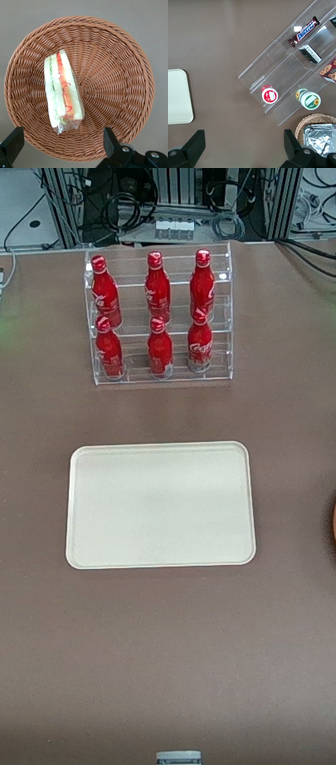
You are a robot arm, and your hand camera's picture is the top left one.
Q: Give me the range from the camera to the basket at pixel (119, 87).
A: 12.2 inches
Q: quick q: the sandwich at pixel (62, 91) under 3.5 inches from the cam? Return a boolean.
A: false
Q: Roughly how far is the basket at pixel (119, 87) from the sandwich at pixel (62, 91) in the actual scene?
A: 5.8 inches
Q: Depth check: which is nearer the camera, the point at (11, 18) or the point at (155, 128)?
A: the point at (11, 18)
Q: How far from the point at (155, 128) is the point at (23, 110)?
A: 12.4 inches
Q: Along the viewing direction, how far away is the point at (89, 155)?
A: 11.4 inches
